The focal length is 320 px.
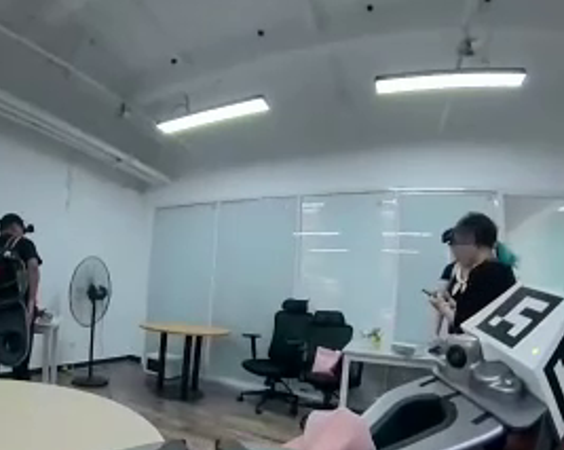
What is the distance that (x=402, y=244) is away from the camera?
142.94 inches

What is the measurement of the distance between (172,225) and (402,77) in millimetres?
3444

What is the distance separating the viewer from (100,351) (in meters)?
3.490

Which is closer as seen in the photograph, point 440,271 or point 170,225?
point 440,271

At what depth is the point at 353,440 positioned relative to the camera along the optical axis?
16.6 cm

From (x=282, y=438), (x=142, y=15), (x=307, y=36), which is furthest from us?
(x=307, y=36)

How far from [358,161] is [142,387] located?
12.102 ft

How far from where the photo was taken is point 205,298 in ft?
13.245

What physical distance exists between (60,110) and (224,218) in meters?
2.449

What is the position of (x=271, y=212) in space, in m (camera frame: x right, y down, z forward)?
(-0.130, -0.164, 4.136)

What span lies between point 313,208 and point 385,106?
1.599 metres

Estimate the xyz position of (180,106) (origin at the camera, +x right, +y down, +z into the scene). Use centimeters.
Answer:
(-133.5, -168.7, 424.9)

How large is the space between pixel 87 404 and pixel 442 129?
13.853 feet

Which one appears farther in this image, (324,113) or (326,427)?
(324,113)

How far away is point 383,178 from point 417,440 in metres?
3.935

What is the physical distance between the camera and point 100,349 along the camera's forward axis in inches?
137.61

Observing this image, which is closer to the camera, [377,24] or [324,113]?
[377,24]

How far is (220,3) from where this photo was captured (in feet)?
9.466

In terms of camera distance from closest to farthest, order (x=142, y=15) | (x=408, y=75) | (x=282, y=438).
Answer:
(x=282, y=438)
(x=408, y=75)
(x=142, y=15)

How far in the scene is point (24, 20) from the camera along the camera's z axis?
2.471 meters

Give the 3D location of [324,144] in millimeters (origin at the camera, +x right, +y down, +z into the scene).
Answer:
(550, -1025, 4197)

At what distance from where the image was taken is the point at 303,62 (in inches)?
142.47

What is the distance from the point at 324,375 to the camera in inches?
114.02
